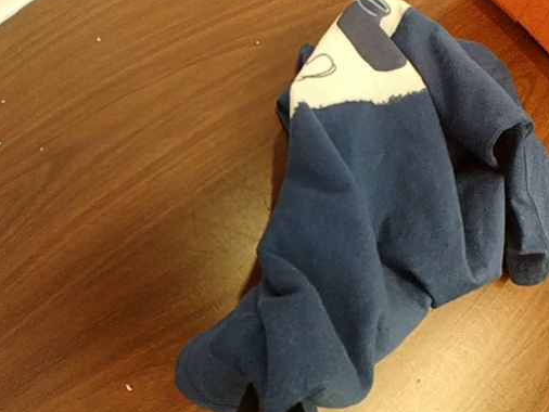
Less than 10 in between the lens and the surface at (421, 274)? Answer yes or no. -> Yes
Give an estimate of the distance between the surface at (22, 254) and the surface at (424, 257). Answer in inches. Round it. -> About 11 in, straight-line.
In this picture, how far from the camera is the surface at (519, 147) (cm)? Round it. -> I'd estimate 20 cm.
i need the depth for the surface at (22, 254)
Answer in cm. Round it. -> Depth: 23 cm.
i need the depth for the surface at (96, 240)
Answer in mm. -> 240 mm from the camera.
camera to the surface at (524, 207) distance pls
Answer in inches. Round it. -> 8 in, roughly.
